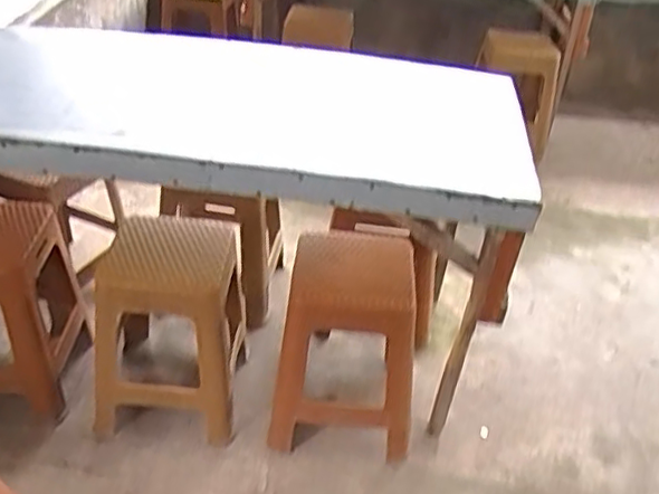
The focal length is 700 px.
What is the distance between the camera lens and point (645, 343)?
2330 millimetres

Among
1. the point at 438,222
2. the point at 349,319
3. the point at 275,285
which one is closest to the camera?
the point at 438,222

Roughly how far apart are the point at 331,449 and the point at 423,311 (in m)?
0.57

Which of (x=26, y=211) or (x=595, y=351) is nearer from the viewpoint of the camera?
(x=26, y=211)

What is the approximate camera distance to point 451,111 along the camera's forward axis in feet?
6.80

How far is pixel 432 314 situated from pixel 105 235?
46.03 inches

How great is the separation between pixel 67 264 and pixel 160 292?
44.0cm

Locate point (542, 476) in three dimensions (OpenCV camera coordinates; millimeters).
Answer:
(548, 591, 1817)

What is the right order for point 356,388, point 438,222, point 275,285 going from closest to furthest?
1. point 438,222
2. point 356,388
3. point 275,285

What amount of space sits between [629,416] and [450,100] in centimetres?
106.5

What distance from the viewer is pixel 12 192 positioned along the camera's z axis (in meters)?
1.89

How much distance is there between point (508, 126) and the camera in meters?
1.92

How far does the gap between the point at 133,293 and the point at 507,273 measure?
87.1 cm

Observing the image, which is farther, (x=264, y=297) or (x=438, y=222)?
(x=264, y=297)

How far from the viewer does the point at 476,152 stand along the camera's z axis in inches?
80.72

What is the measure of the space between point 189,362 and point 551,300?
1260 mm

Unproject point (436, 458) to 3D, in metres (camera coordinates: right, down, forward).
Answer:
(0.277, 0.549, 1.828)

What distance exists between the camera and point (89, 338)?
2.02 m

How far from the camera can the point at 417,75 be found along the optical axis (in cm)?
204.8

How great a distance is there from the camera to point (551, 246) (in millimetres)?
2660

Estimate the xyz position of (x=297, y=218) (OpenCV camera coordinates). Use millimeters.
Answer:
(-124, -111, 2748)

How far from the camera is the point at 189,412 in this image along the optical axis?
176.7 centimetres

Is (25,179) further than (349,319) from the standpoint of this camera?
Yes
